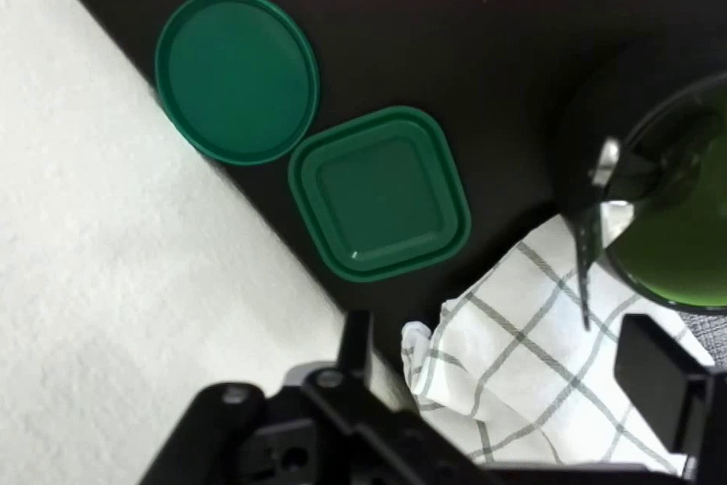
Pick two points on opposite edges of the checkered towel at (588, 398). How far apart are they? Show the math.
True size ≈ 14.2 cm
Edge pixels: (463, 294), (677, 472)
Size in pixels = √((677 - 463)² + (472 - 294)²) = 278 px
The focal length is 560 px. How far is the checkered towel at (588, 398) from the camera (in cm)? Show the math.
Distance = focal length · true size / size in pixels = 560 · 14.2 / 278 = 28.6 cm
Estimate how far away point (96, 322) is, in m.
0.197
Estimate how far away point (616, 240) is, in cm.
21.2
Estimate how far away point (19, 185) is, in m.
0.200
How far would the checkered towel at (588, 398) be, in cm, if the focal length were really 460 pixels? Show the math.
Distance = focal length · true size / size in pixels = 460 · 14.2 / 278 = 23.5 cm
